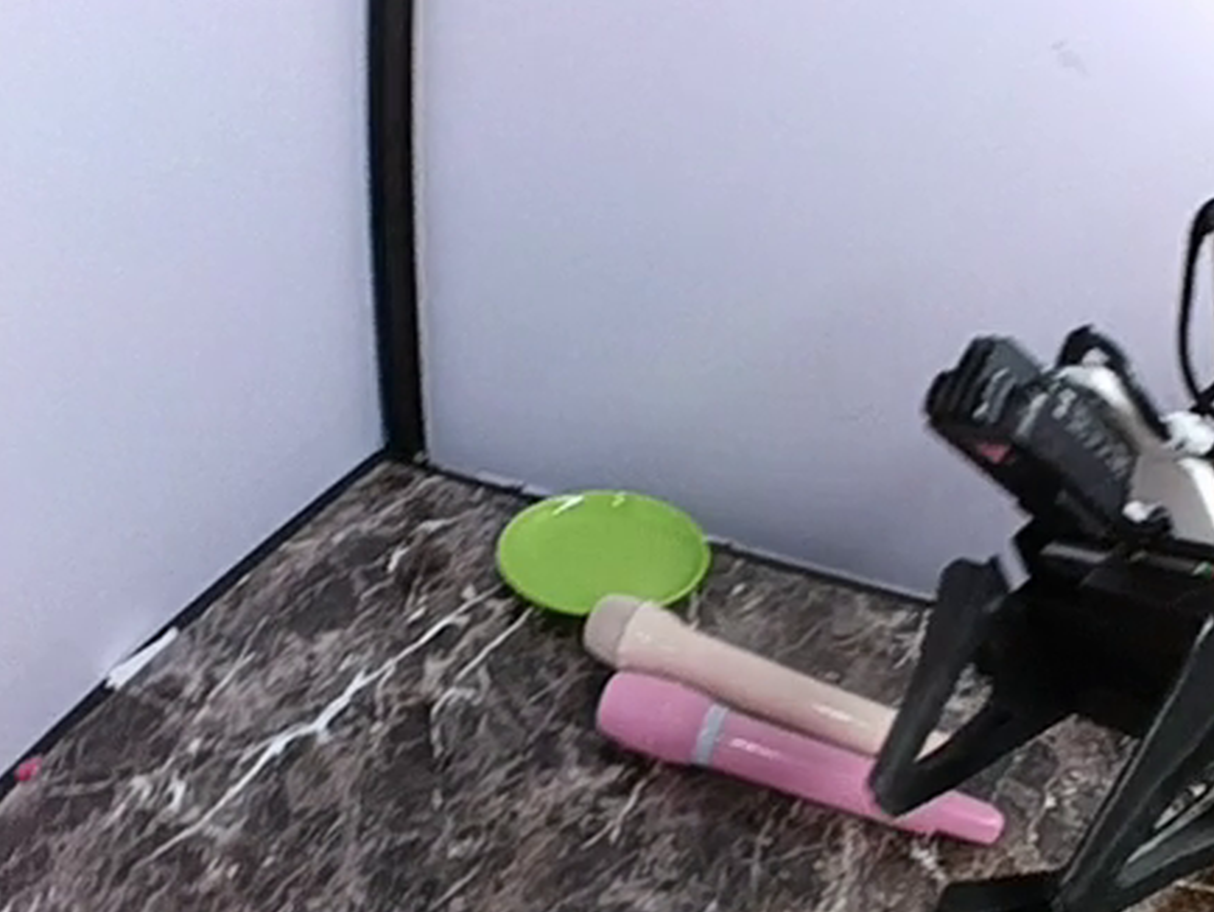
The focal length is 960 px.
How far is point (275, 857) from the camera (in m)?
0.45
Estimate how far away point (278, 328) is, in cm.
66.0
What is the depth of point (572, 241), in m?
0.72
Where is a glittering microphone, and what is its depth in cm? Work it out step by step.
Pixel: (653, 717)
Edge pixels: (601, 699), (999, 832)
Size in pixels = sqrt((999 - 601)^2 + (832 - 699)^2) = 420 px
Real size: about 23.6 cm
Distance from the camera = focal length * real size / size in pixels = 960 * 23.6 / 420 = 53.9 cm
